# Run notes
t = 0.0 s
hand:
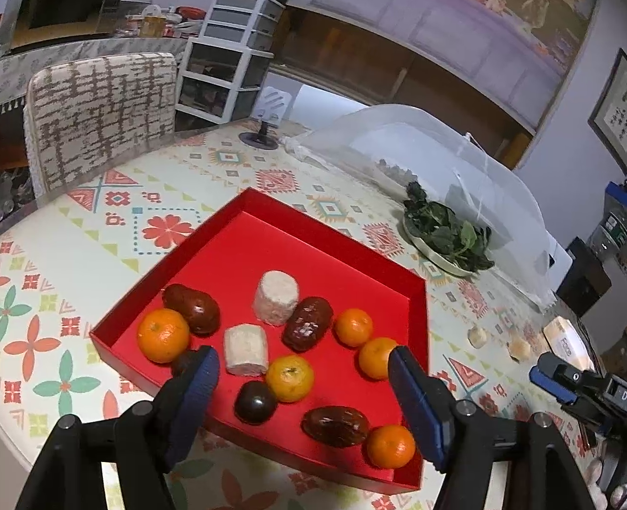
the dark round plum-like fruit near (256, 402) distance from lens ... 15.4 cm
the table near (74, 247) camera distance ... 19.8 cm
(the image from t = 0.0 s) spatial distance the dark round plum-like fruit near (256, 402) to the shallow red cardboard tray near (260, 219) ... 22.0 cm
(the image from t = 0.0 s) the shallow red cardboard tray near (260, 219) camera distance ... 32.9 cm
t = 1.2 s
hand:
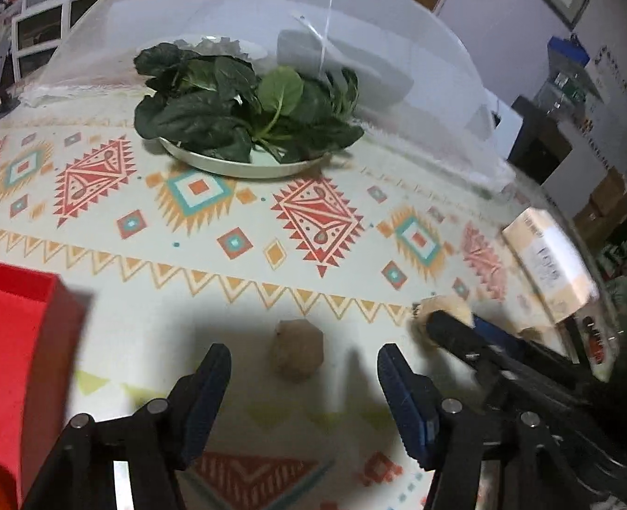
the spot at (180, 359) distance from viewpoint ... 12.3 cm
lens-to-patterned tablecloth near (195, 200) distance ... 18.4 cm
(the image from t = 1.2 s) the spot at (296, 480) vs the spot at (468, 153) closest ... The spot at (296, 480)
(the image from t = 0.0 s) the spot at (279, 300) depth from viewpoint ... 21.5 cm
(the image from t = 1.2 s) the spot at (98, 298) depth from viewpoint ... 12.2 cm
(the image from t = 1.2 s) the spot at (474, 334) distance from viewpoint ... 13.0 cm
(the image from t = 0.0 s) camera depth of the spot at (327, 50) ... 135.6 cm
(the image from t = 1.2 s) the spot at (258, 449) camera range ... 10.9 cm
